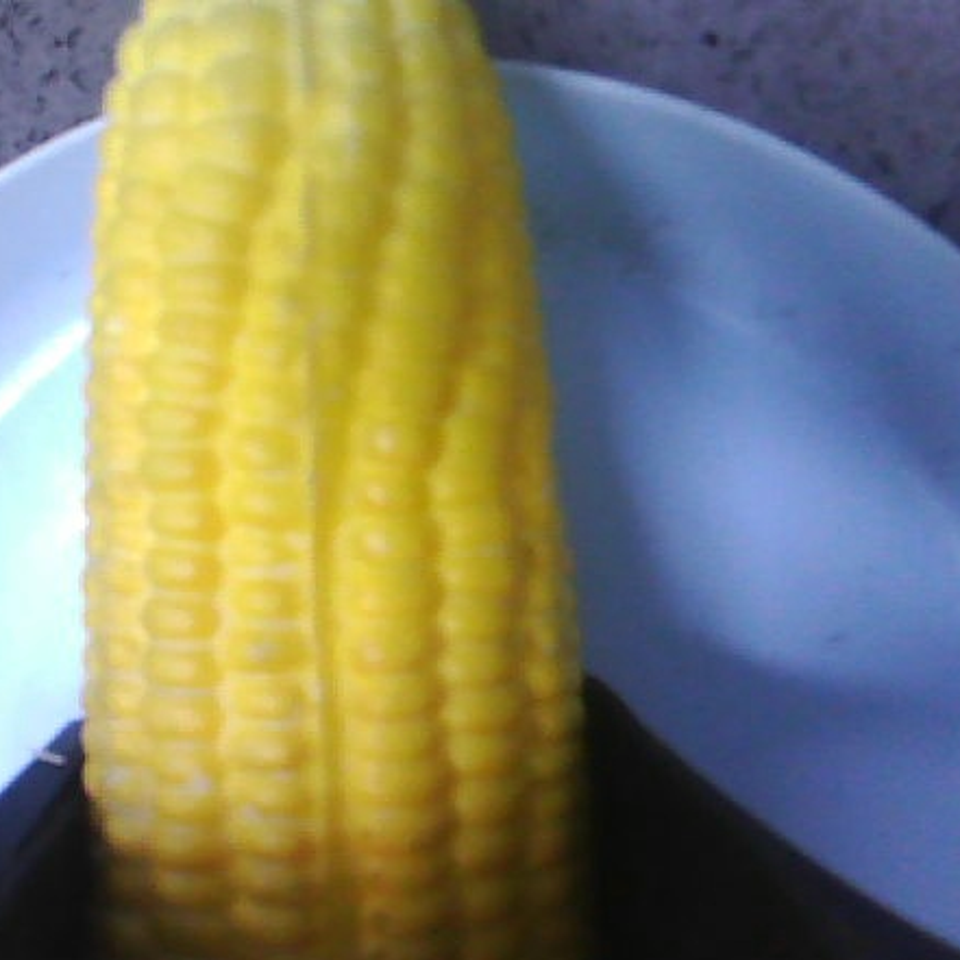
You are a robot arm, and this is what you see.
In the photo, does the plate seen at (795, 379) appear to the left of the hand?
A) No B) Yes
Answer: A)
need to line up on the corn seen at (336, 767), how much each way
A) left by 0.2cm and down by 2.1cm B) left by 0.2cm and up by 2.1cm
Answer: B)
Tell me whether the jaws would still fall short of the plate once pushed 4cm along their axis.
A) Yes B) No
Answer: B)
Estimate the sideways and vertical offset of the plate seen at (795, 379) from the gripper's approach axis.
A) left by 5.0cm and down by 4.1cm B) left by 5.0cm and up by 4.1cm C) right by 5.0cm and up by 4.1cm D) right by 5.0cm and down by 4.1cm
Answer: C)
